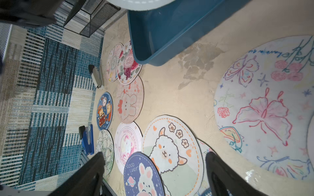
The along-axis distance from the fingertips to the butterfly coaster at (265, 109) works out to 8.4 cm.
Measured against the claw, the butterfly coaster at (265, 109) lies right.
